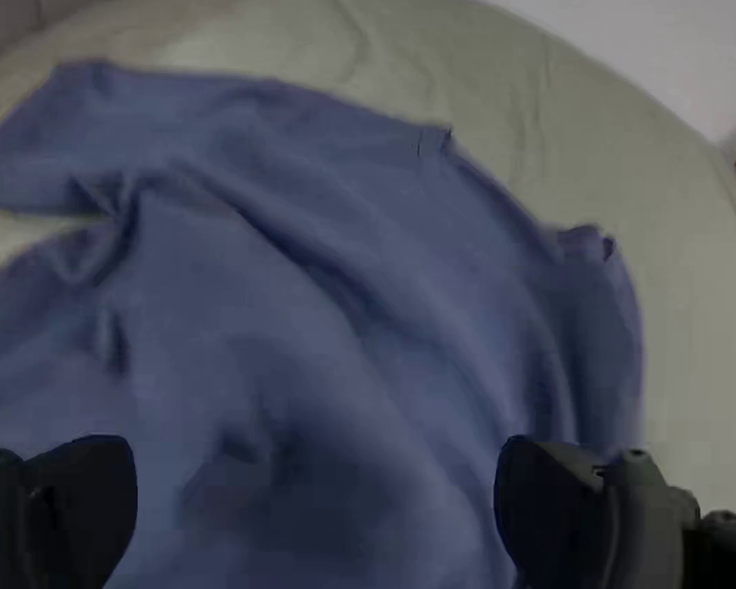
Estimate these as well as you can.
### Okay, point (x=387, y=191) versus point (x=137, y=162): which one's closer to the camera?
Point (x=137, y=162)

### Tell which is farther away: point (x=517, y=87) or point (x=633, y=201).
Point (x=517, y=87)

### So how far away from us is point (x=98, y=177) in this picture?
6.7 inches

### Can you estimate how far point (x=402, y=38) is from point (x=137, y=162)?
14.7 inches

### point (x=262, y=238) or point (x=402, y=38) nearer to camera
Point (x=262, y=238)

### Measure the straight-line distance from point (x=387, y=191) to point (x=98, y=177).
6.7 inches

